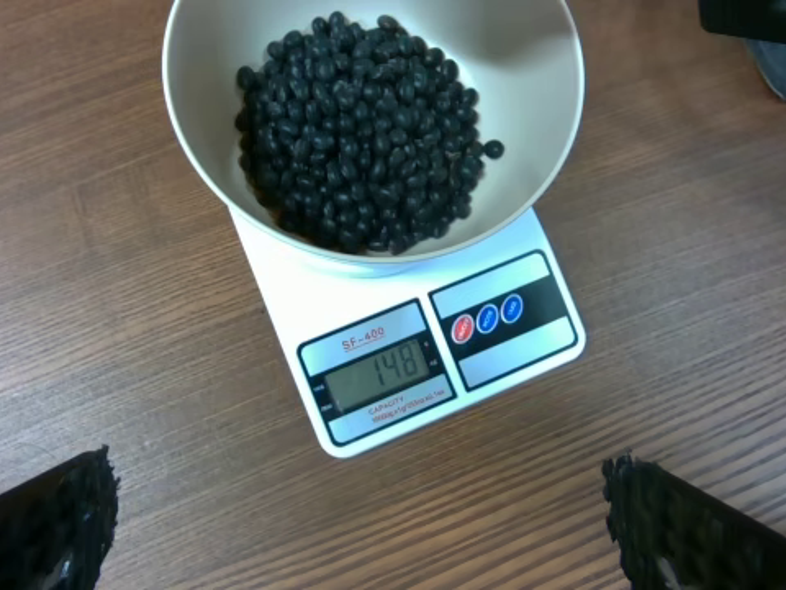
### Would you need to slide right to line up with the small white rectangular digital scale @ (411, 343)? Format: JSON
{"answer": true}

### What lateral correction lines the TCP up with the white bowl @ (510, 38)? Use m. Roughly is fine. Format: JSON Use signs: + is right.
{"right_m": 0.06}

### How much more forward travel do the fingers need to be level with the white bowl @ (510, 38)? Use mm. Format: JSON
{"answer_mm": 209}

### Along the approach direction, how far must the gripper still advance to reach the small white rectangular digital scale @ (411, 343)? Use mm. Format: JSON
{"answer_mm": 165}

